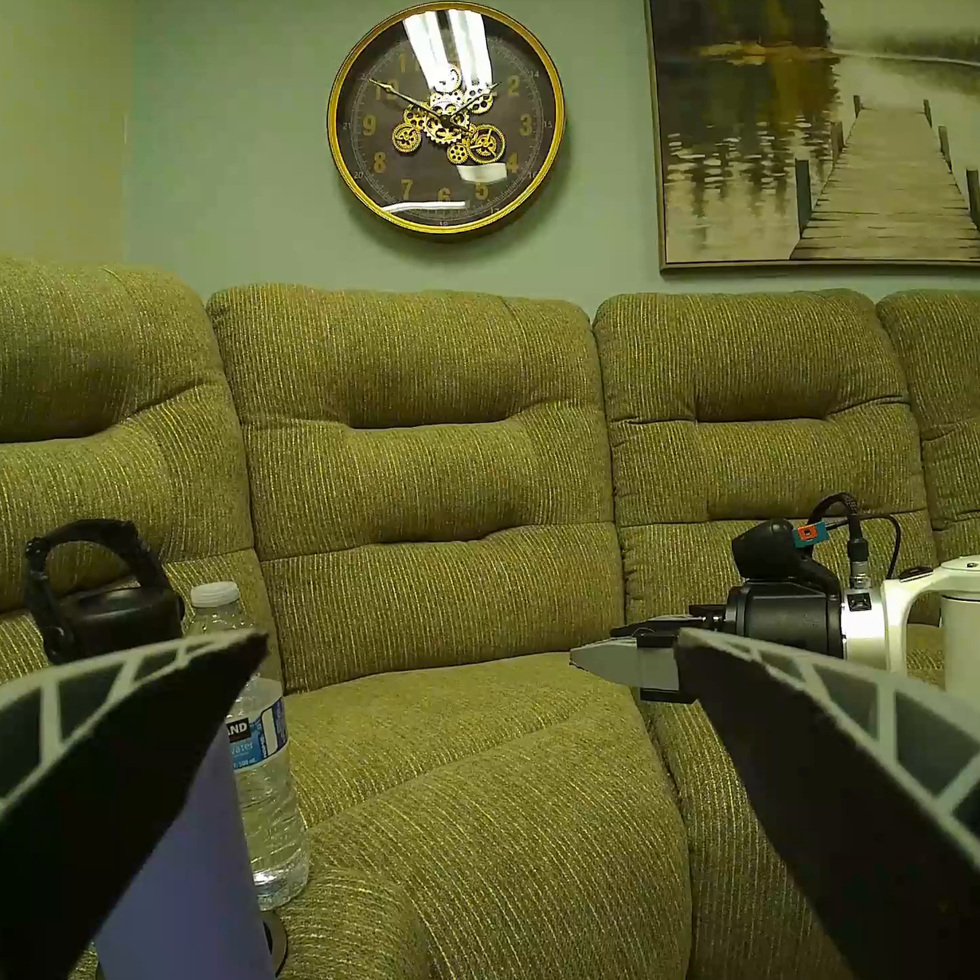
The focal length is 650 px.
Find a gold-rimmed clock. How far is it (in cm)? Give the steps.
Location: (448, 97)
Opposite edges: (393, 223), (498, 12)
Apparent size = sqrt((498 - 393)^2 + (223 - 12)^2) = 236 px
Actual size ≈ 59.4 cm
Distance = focal length * actual size / apparent size = 650 * 59.4 / 236 = 163.6 cm
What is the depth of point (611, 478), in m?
1.223
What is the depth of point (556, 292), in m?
1.653
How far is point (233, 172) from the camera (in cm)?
169.6
